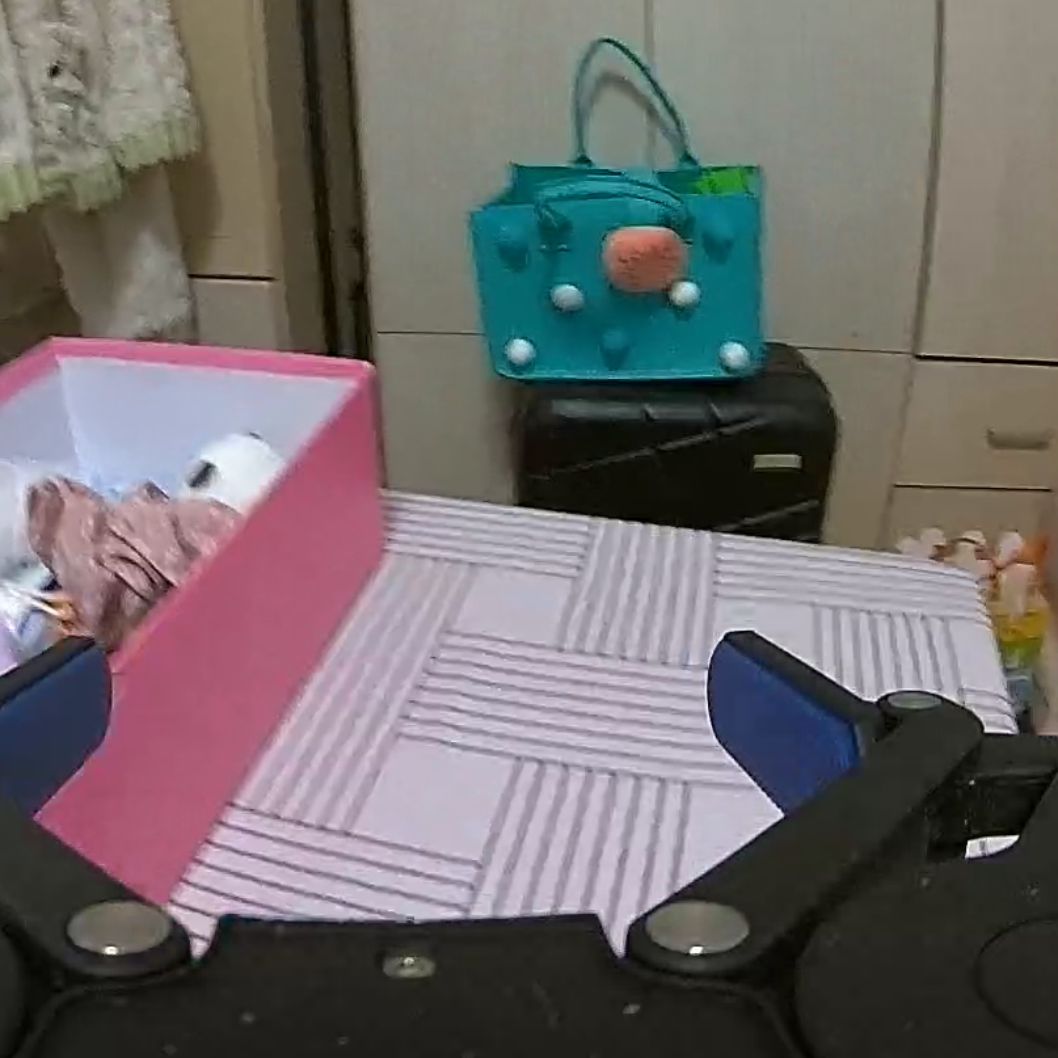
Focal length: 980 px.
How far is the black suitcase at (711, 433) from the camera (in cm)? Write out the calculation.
Real size ≈ 34.0 cm
Endpoints: (515, 411), (836, 448)
Size in pixels = √((836 - 515)² + (448 - 411)²) = 323 px
Depth = focal length · real size / size in pixels = 980 · 34.0 / 323 = 103.2 cm
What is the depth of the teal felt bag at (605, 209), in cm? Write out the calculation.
Real size ≈ 28.6 cm
Endpoints: (470, 212), (760, 206)
Size in pixels = √((760 - 470)² + (212 - 206)²) = 290 px
Depth = focal length · real size / size in pixels = 980 · 28.6 / 290 = 96.6 cm
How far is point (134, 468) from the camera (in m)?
0.55
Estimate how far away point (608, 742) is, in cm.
38.3
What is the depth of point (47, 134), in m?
1.04
